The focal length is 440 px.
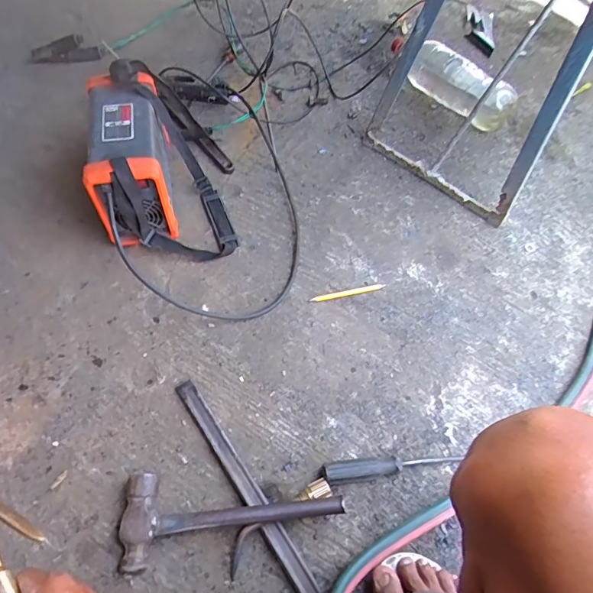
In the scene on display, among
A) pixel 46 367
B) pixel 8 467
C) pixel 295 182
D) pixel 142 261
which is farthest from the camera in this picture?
pixel 295 182

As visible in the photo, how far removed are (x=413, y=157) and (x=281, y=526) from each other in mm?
688

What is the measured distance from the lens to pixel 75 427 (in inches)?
23.63

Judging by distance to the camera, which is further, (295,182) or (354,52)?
(354,52)

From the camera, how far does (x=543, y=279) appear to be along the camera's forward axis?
768 mm

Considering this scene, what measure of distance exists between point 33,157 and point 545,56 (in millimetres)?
1097

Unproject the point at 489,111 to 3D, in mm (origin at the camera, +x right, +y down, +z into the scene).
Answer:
(381, -365, 872)

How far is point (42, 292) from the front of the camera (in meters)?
0.699

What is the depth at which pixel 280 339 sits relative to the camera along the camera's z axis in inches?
26.55

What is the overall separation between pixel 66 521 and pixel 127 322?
27.4cm

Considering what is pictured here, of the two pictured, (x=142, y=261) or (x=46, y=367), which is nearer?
(x=46, y=367)

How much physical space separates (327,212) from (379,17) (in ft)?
2.025

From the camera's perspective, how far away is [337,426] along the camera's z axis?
626mm

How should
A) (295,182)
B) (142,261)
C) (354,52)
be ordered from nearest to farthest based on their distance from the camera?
(142,261)
(295,182)
(354,52)

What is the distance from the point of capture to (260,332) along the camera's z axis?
68.0 cm

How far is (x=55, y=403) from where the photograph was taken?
2.018ft

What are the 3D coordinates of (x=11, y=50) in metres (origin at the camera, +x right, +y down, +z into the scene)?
(-0.622, -0.537, 0.966)

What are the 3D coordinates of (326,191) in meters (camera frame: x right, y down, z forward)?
(0.056, -0.195, 0.820)

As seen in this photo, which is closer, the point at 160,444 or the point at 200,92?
the point at 160,444

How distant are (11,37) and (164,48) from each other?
1.095ft

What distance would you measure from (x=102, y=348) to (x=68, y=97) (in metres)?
0.565

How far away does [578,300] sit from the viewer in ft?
2.486

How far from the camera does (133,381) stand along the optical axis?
637 mm
